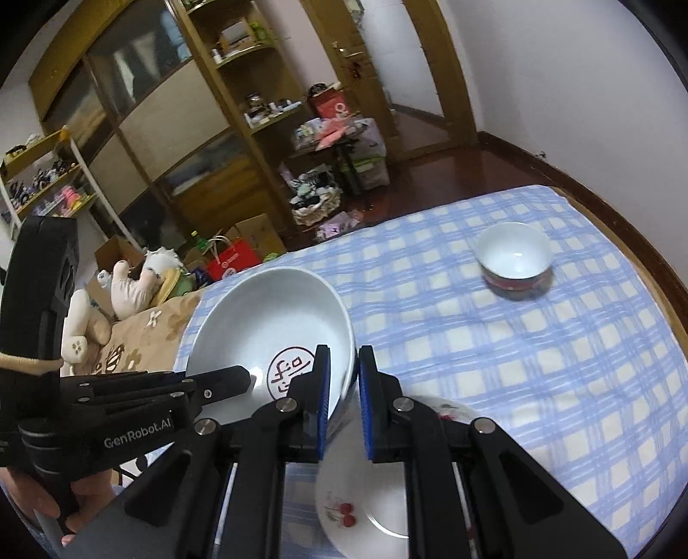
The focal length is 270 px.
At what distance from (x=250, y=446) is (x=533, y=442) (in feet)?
0.851

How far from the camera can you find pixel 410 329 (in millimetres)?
322

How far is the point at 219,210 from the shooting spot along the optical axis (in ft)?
4.842

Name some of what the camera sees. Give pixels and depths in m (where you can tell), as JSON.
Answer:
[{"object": "red bag", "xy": [234, 258], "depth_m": 1.122}, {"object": "red band", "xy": [517, 284]}]

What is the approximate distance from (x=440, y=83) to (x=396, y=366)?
203.3 cm

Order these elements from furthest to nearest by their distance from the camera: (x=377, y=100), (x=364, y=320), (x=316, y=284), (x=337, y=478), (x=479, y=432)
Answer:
(x=377, y=100) > (x=364, y=320) > (x=337, y=478) > (x=316, y=284) > (x=479, y=432)

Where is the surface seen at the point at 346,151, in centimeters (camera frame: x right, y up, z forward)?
(1.7, 68.9, 124.2)

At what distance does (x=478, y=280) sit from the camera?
33.8 centimetres

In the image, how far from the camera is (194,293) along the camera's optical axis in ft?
2.108

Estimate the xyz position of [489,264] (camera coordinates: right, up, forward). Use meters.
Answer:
(0.201, 0.028, 0.325)

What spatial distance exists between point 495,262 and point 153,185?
1752mm

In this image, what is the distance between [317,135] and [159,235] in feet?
4.446

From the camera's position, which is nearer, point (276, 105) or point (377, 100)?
point (276, 105)

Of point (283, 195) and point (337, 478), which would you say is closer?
point (337, 478)

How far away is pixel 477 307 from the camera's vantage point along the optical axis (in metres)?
0.308

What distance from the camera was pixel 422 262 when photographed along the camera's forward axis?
0.408 metres

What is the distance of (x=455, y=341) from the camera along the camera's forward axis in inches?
11.20

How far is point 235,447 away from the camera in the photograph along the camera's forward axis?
0.063 meters
